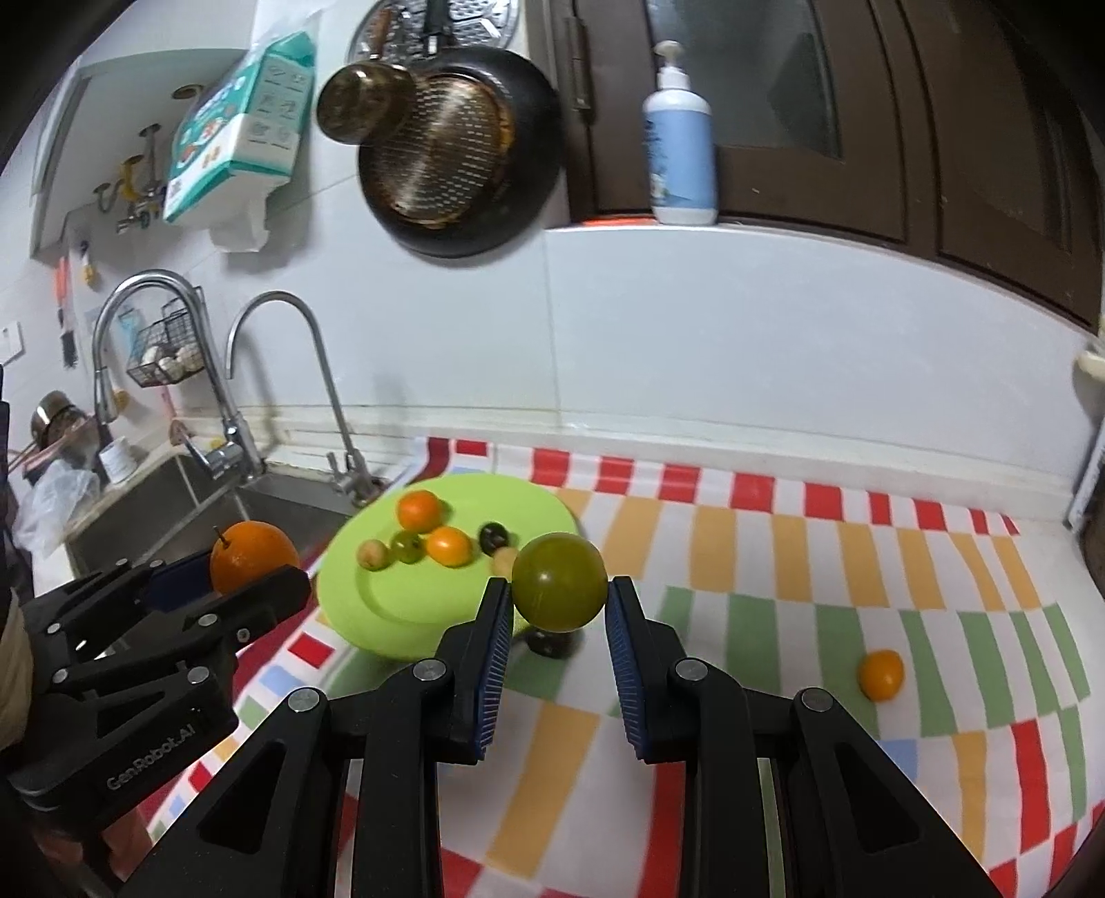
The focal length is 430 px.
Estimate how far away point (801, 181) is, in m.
0.29
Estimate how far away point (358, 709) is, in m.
0.06
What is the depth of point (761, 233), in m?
0.29
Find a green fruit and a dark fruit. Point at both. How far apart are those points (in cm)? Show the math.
Green fruit: at (558, 587), depth ≈ 11.2 cm
Dark fruit: at (492, 535), depth ≈ 33.0 cm
Offset across the image ≈ 5.5 cm
Depth offset = 33.0 − 11.2 = 21.8 cm
Distance = √(offset across the image² + depth offset²) = √(5.5² + 21.8²) = 22.5 cm
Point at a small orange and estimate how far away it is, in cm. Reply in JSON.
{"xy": [420, 510], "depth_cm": 36.0}
